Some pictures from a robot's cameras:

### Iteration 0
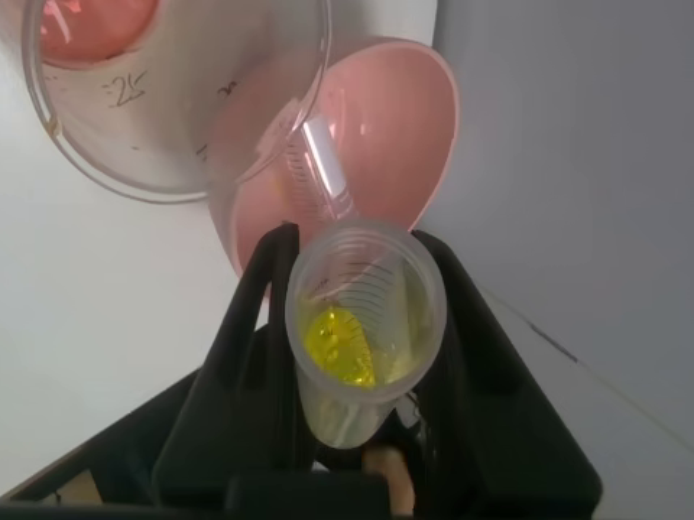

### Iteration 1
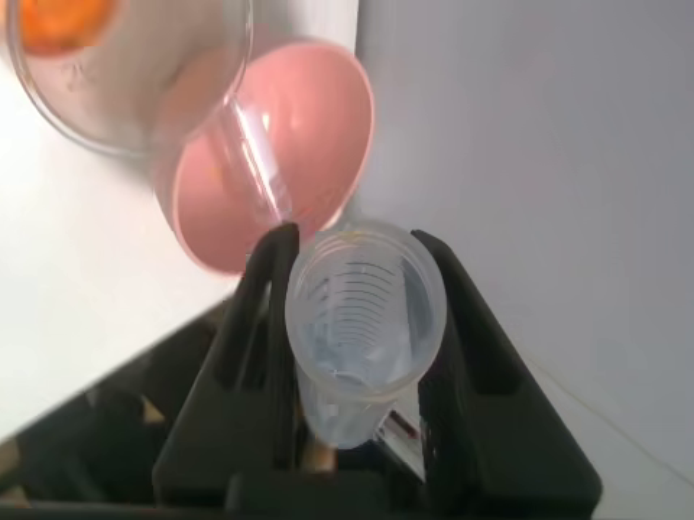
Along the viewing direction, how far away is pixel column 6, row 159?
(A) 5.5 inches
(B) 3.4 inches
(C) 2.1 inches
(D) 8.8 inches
(D) 8.8 inches
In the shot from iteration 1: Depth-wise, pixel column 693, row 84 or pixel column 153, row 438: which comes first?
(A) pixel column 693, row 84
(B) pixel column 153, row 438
(A) pixel column 693, row 84
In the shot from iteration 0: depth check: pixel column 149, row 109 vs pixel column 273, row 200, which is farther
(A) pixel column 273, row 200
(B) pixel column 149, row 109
(A) pixel column 273, row 200
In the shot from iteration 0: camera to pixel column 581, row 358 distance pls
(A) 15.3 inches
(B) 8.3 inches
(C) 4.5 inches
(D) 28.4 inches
(A) 15.3 inches
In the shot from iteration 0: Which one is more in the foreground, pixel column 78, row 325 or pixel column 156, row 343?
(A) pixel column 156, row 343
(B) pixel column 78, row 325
(B) pixel column 78, row 325
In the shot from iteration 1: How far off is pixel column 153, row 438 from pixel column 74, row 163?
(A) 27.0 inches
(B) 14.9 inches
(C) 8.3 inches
(A) 27.0 inches
